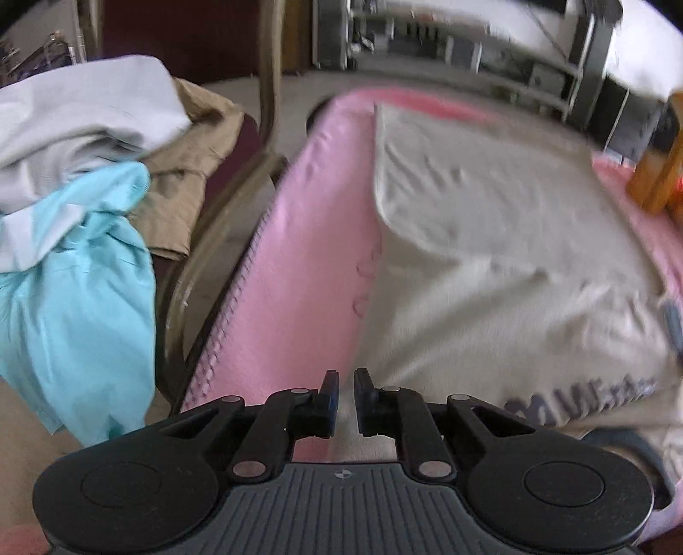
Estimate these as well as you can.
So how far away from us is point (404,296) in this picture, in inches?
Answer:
8.3 in
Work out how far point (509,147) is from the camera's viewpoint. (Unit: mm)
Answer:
384 mm
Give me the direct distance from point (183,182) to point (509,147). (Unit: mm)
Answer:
429 mm
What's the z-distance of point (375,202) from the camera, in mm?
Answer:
279 mm
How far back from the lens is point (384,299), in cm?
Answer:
21.2 cm
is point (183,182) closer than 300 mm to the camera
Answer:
Yes
